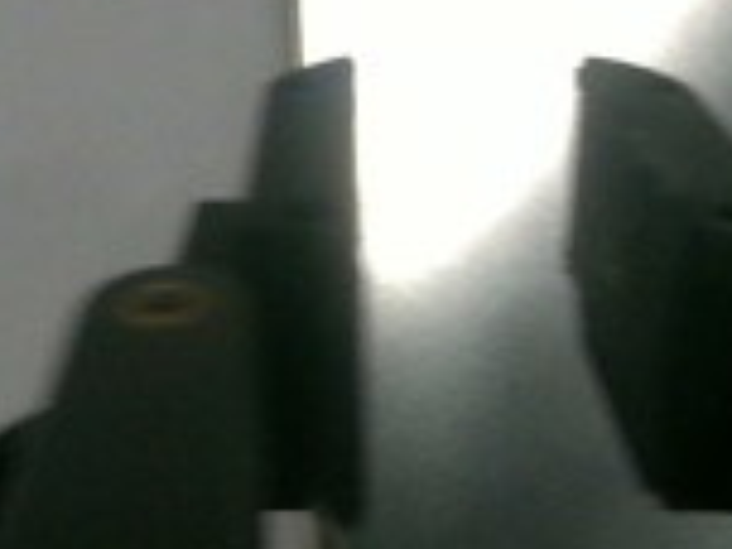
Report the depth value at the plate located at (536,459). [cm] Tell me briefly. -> Approximately 13.8cm.
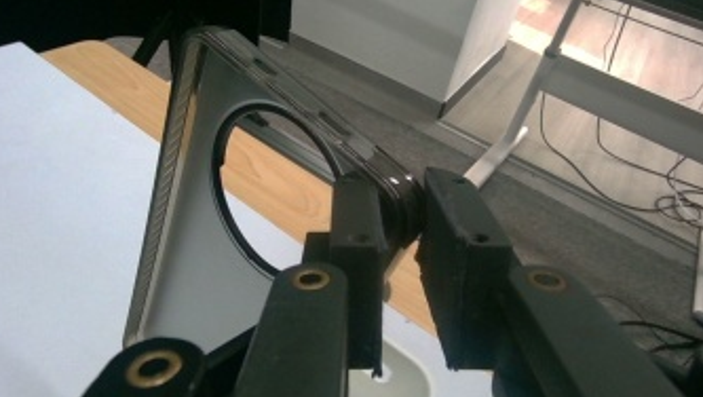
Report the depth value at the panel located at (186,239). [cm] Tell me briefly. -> Approximately 16.0cm.
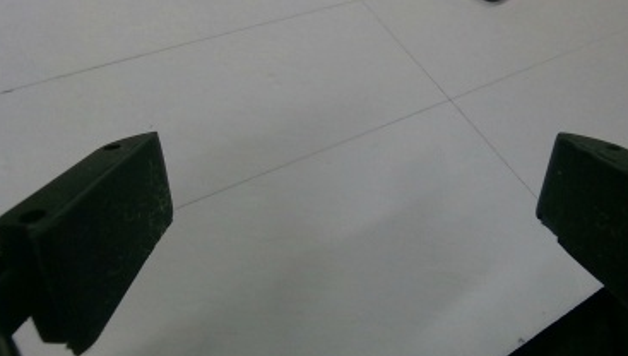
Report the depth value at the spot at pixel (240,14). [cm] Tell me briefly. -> Approximately 21.9cm.
